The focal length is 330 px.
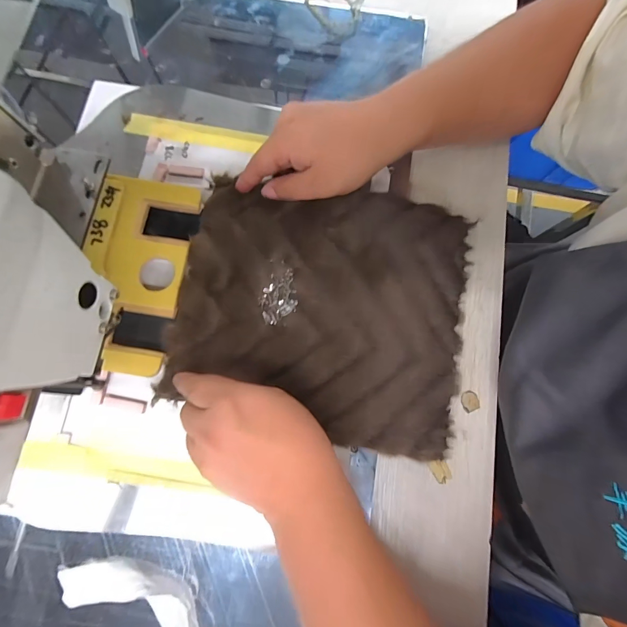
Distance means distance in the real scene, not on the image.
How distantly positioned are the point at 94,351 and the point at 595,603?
36.9cm

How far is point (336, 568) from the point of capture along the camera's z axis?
218mm

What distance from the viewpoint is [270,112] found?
0.360m

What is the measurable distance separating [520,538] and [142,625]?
0.389m

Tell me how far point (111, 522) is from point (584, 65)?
0.562 m

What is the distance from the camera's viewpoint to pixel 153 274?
318 mm

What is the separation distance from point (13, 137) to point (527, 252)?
579 mm

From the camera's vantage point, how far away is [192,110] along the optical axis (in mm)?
357

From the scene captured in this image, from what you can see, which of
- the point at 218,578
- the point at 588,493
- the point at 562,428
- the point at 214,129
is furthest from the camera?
the point at 214,129

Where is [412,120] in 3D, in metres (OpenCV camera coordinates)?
(0.080, -0.156, 0.266)

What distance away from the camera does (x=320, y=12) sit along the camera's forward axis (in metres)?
0.392

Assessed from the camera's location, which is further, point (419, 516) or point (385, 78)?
point (385, 78)

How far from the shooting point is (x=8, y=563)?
27.0 centimetres

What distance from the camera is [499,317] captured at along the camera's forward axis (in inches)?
13.33

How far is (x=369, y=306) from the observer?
0.305m

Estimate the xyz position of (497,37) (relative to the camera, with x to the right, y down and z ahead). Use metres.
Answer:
(0.166, -0.250, 0.297)

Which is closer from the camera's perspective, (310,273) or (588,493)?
(588,493)

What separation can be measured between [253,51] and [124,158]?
19.0 cm

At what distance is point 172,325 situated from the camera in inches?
11.70

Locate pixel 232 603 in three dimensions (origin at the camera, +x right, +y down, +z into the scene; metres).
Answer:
(-0.067, 0.239, 0.271)

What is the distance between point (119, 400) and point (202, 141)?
10.81 inches

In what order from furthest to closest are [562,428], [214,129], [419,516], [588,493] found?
1. [214,129]
2. [419,516]
3. [562,428]
4. [588,493]

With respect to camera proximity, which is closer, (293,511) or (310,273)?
(293,511)
